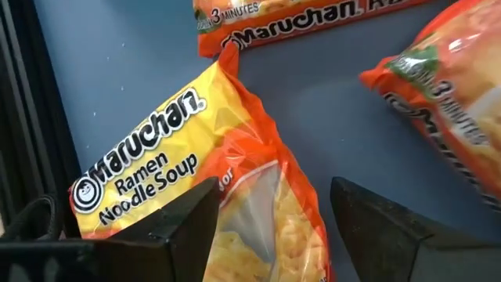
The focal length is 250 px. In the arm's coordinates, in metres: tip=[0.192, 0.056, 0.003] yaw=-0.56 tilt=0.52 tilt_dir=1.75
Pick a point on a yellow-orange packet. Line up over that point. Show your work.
Yellow-orange packet: pixel (196, 157)
Going straight down, the gripper lands at: (276, 187)
Error right in the picture ≈ -0.031 m
Error up in the picture ≈ 0.014 m
Picture right, in the arm's axes = (cos(yaw), sin(yaw)) = (cos(-0.56), sin(-0.56)) = (0.847, -0.531)
Picture up, in the arm's axes = (-sin(yaw), cos(yaw)) = (0.531, 0.847)
Move = error right · picture right + error up · picture up = -0.031 · (0.847, -0.531) + 0.014 · (0.531, 0.847) = (-0.019, 0.028) m
Goal = tip + move = (0.192, 0.056) + (-0.019, 0.028) = (0.173, 0.084) m
Distance to move = √((-0.019)² + 0.028²) = 0.034 m
Already lined up (within 0.02 m)? 0.034 ≥ 0.02, so no
